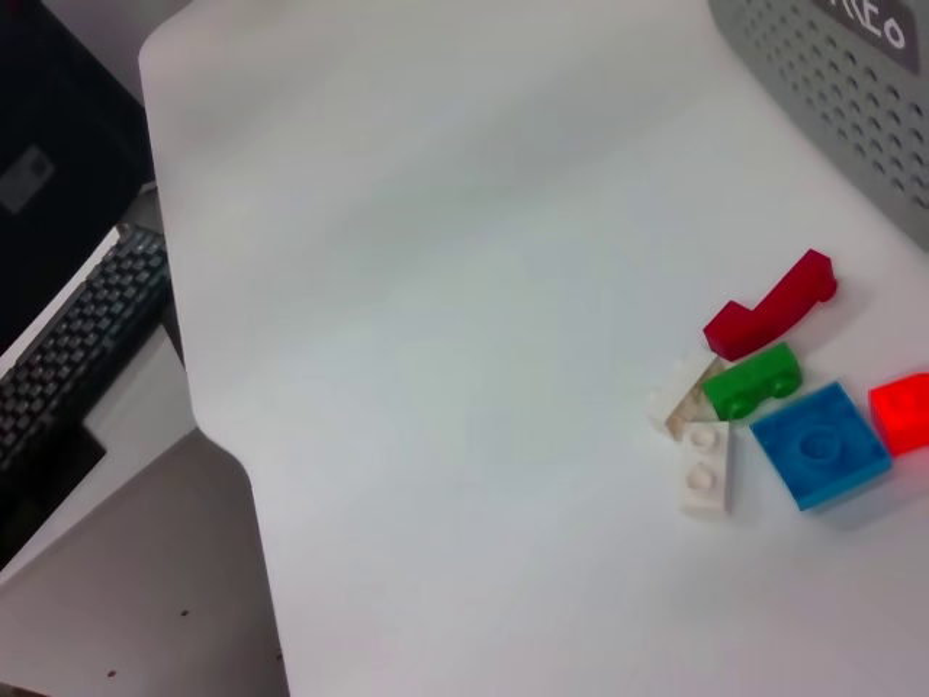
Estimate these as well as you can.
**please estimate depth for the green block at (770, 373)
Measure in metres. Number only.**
0.306

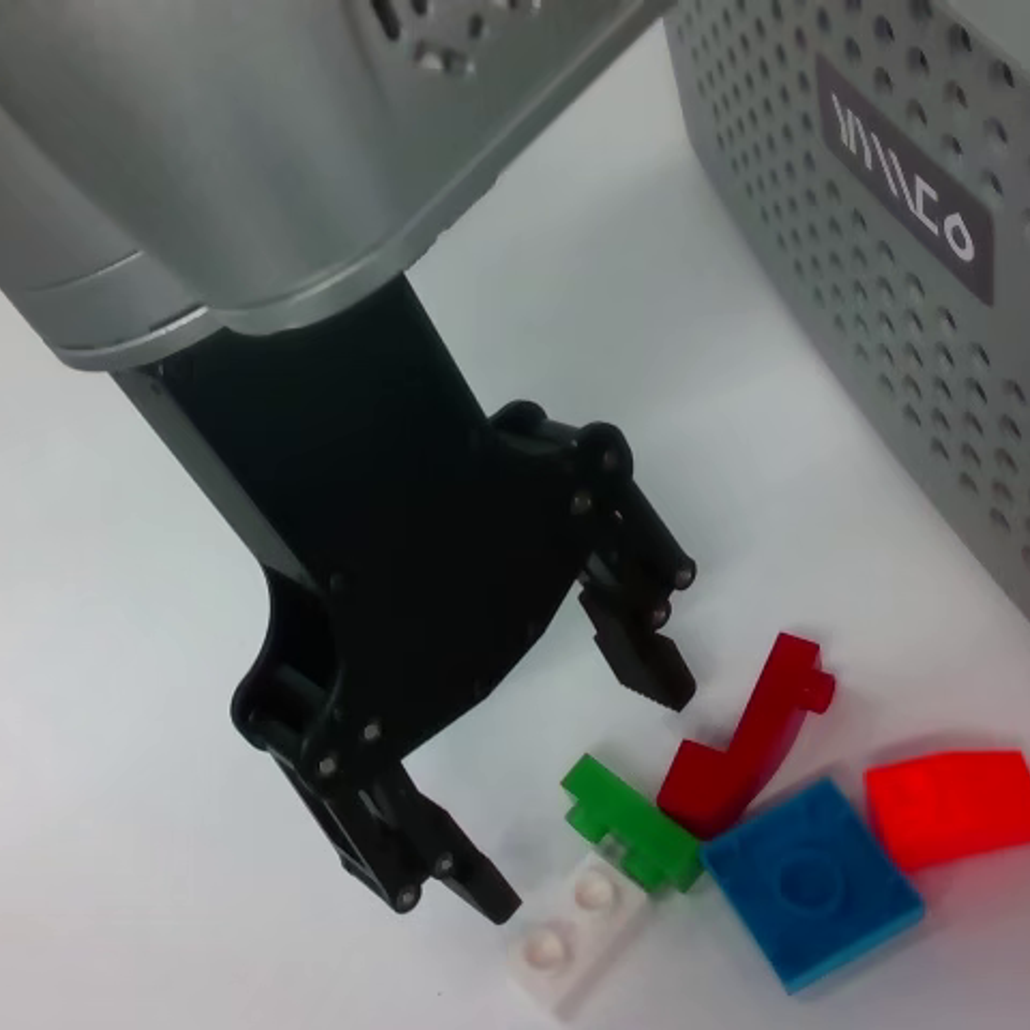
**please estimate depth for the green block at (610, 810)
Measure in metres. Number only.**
0.281

